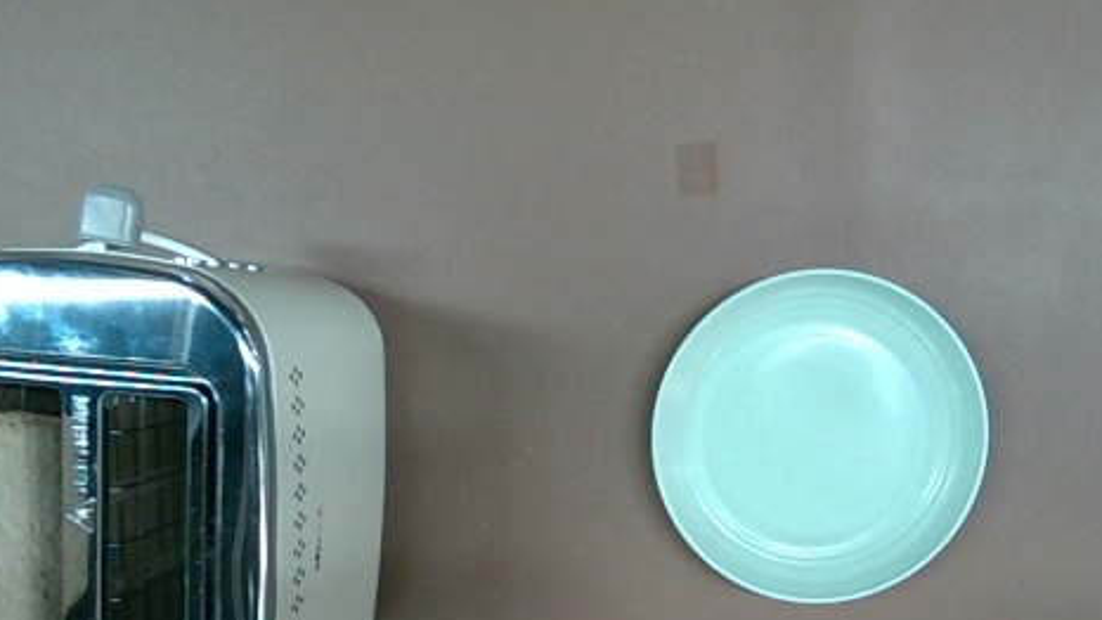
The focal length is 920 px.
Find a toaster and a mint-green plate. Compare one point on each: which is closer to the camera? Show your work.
Toaster: at (216, 391), depth ≈ 37.1 cm
Mint-green plate: at (819, 410), depth ≈ 55.2 cm
Depths: 37.1 < 55.2
Closer to the camera: toaster
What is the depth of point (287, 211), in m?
0.538
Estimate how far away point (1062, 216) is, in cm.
54.6
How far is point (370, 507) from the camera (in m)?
0.519
